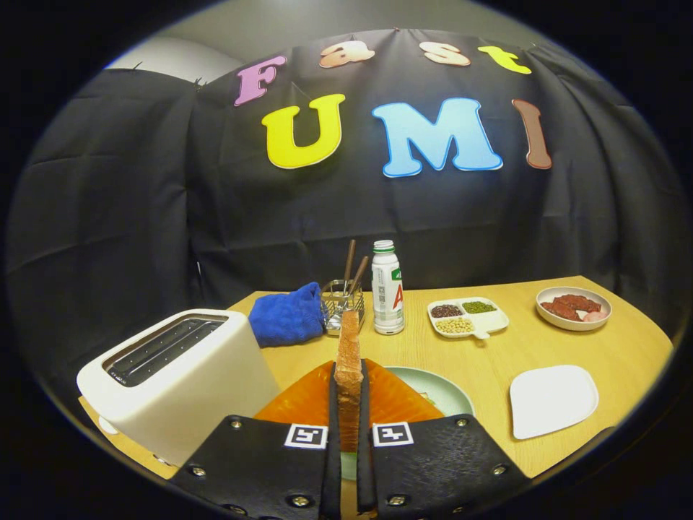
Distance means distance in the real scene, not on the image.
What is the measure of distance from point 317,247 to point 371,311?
30.0 cm

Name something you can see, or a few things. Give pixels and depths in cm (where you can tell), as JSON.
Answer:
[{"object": "white square tray", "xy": [553, 400]}, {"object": "white bottle", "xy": [388, 289], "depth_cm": 43.2}, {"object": "wooden table", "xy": [603, 347]}, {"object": "blue cloth", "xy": [287, 316], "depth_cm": 46.1}, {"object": "pale green plate", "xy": [441, 390], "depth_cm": 23.8}, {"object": "white toaster", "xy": [177, 372], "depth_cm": 12.3}]

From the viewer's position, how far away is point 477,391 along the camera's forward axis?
0.239 metres

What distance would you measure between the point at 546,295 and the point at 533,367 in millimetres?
309

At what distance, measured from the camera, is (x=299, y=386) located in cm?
10.4

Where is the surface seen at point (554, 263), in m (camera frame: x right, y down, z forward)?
(0.700, 0.002, 0.566)

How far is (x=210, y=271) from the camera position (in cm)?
89.9

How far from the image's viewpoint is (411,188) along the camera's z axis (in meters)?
0.630

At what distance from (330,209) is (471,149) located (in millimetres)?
476

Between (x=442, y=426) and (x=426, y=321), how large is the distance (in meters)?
0.461

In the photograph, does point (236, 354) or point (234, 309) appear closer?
point (236, 354)

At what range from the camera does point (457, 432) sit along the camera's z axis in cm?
5.2

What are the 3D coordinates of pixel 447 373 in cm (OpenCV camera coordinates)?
(15.5, 19.7, 29.9)

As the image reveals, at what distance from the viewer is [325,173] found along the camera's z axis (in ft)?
2.264

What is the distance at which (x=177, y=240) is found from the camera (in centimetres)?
83.4

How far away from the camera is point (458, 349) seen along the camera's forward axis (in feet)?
1.165

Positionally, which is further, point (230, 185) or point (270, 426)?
point (230, 185)

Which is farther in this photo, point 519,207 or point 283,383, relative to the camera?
point 519,207
